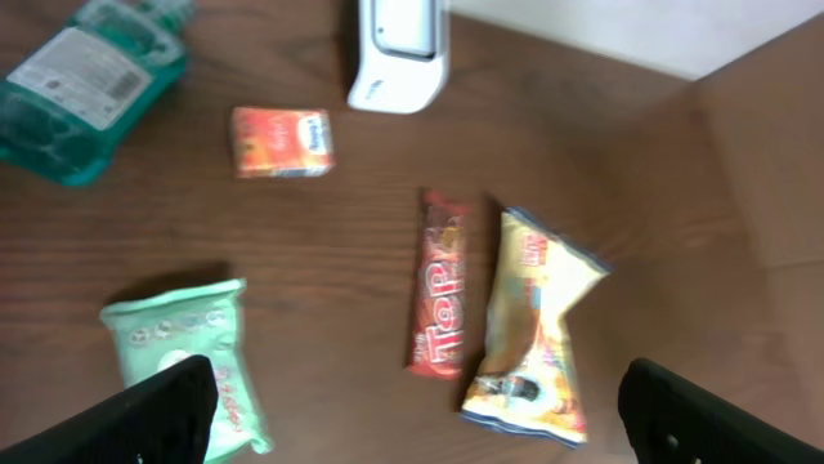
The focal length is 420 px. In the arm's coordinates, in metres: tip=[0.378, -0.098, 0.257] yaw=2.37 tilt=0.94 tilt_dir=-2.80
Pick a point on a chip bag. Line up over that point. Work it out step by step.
Chip bag: at (522, 401)
Going straight down, the gripper lands at: (236, 382)
Error right in the picture ≈ 0.252 m
Error up in the picture ≈ -0.014 m
Picture right, in the arm's axes = (cos(yaw), sin(yaw)) = (cos(2.37), sin(2.37)) = (-0.717, 0.697)
Picture up, in the arm's axes = (-sin(yaw), cos(yaw)) = (-0.697, -0.717)
Move = error right × picture right + error up × picture up = 0.252 × (-0.717, 0.697) + (-0.014) × (-0.697, -0.717) = (-0.171, 0.186) m
New position = tip + move = (0.378, -0.098) + (-0.171, 0.186) = (0.207, 0.088) m
Distance to move = √((-0.171)² + 0.186²) = 0.253 m
Already lined up (within 0.02 m)? 0.253 ≥ 0.02, so no
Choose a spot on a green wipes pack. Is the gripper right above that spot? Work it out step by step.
Green wipes pack: at (173, 326)
Going straight down, the gripper lands at: (236, 382)
Error right in the picture ≈ -0.044 m
Error up in the picture ≈ 0.034 m
Picture right, in the arm's axes = (cos(yaw), sin(yaw)) = (cos(2.37), sin(2.37)) = (-0.717, 0.697)
Picture up, in the arm's axes = (-sin(yaw), cos(yaw)) = (-0.697, -0.717)
Move = error right × picture right + error up × picture up = -0.044 × (-0.717, 0.697) + 0.034 × (-0.697, -0.717) = (0.008, -0.055) m
New position = tip + move = (0.378, -0.098) + (0.008, -0.055) = (0.386, -0.153) m
Distance to move = √(0.008² + (-0.055)²) = 0.056 m
Lined up (within 0.02 m)? 0.056 ≥ 0.02, so no
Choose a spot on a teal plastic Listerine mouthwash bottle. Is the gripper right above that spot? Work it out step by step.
Teal plastic Listerine mouthwash bottle: at (84, 88)
Going straight down, the gripper lands at: (236, 382)
Error right in the picture ≈ -0.125 m
Error up in the picture ≈ 0.185 m
Picture right, in the arm's axes = (cos(yaw), sin(yaw)) = (cos(2.37), sin(2.37)) = (-0.717, 0.697)
Picture up, in the arm's axes = (-sin(yaw), cos(yaw)) = (-0.697, -0.717)
Move = error right × picture right + error up × picture up = -0.125 × (-0.717, 0.697) + 0.185 × (-0.697, -0.717) = (-0.039, -0.220) m
New position = tip + move = (0.378, -0.098) + (-0.039, -0.220) = (0.339, -0.318) m
Distance to move = √((-0.039)² + (-0.220)²) = 0.223 m
Lined up (within 0.02 m)? 0.223 ≥ 0.02, so no
